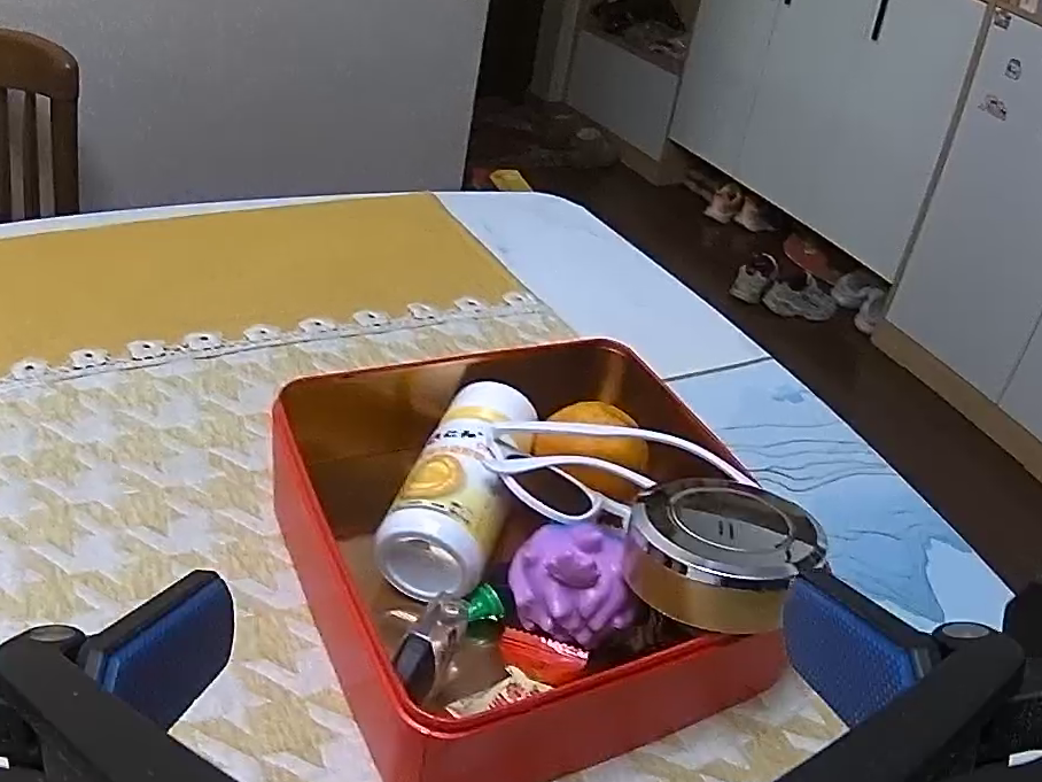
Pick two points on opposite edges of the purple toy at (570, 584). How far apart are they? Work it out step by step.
Physical size ≈ 5.0 cm
Opposite edges: (558, 523), (583, 650)
Apparent size = sqrt((583 - 558)^2 + (650 - 523)^2) = 129 px
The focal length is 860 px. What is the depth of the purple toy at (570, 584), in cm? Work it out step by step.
Depth = focal length * physical size / apparent size = 860 * 5.0 / 129 = 33.3 cm
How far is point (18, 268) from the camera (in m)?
0.51
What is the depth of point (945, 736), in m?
0.07
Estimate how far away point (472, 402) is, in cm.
39.7
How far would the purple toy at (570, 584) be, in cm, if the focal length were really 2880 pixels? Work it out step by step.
Depth = focal length * physical size / apparent size = 2880 * 5.0 / 129 = 111.6 cm
